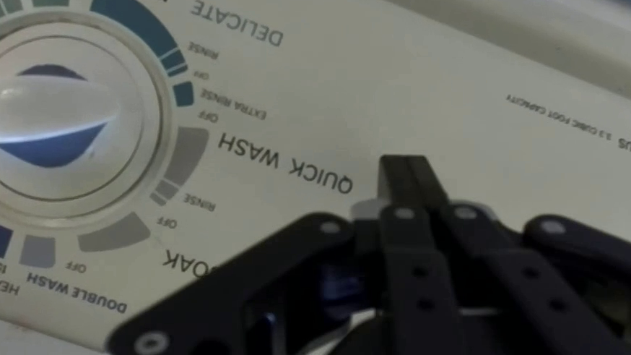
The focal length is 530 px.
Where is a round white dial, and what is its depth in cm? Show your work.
Position in the image: (55, 114)
Opposite edges: (23, 75), (31, 141)
Size in the image = sqrt((31 - 23)^2 + (141 - 75)^2) = 66 px
Physical size: about 1.8 cm
Distance = focal length * physical size / size in the image = 530 * 1.8 / 66 = 14.5 cm
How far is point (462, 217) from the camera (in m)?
0.126
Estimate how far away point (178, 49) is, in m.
0.178
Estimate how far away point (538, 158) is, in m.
0.192
